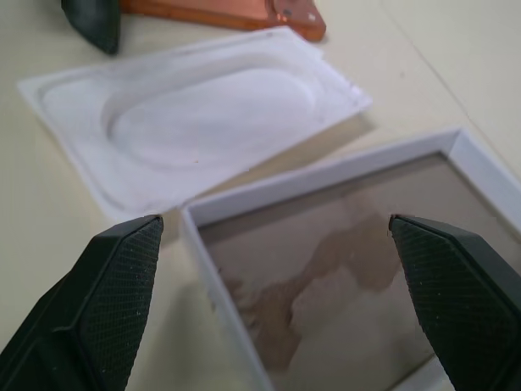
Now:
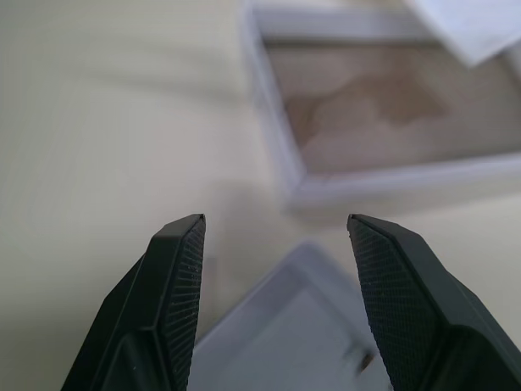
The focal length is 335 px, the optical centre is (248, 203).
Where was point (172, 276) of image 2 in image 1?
on the gripper
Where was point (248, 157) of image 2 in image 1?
hidden
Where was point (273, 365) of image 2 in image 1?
out of view
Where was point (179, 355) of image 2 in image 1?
on the gripper
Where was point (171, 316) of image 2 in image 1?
on the gripper
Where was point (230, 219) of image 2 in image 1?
hidden
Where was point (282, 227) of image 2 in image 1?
hidden
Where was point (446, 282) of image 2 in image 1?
on the gripper
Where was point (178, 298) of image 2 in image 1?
on the gripper
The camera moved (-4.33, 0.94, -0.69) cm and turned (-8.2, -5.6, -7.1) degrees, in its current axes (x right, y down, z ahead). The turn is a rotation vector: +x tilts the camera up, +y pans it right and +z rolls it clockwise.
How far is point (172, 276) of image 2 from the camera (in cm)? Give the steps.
Same point in image 1: it moves with the camera, so can't triangulate
Depth by eye ≈ 6.7 cm
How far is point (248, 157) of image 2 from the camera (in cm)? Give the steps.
Same point in image 1: hidden, so can't triangulate
Depth by eye ≈ 13.9 cm
